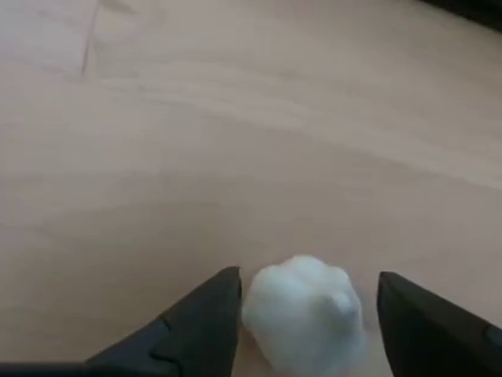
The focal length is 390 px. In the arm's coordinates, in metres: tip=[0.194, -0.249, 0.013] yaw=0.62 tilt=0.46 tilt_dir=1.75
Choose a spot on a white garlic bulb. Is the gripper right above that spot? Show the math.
White garlic bulb: at (303, 314)
Going straight down, the gripper lands at: (301, 281)
Gap right in the picture ≈ 0.000 m
Gap up in the picture ≈ -0.010 m
Picture right, in the arm's axes = (cos(yaw), sin(yaw)) = (cos(0.62), sin(0.62)) = (0.814, 0.581)
Picture up, in the arm's axes = (-sin(yaw), cos(yaw)) = (-0.581, 0.814)
Move = gap right * picture right + gap up * picture up = 0.000 * (0.814, 0.581) + (-0.010) * (-0.581, 0.814) = (0.006, -0.008) m
Target = tip + move = (0.194, -0.249) + (0.006, -0.008) = (0.200, -0.257) m
Length of the move = sqrt(0.006^2 + (-0.008)^2) = 0.010 m
Lined up (within 0.02 m)? 0.010 < 0.02, so yes
